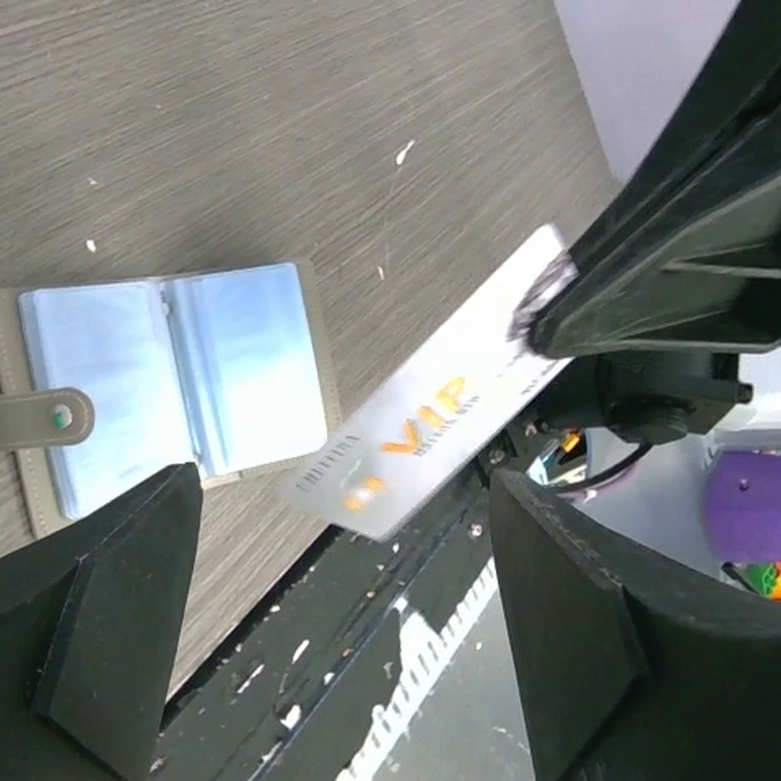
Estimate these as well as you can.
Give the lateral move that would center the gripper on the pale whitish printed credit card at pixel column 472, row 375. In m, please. It's 0.032 meters to the right.
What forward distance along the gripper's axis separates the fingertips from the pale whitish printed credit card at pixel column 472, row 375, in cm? Roughly 3.1 centimeters ahead of the tips.
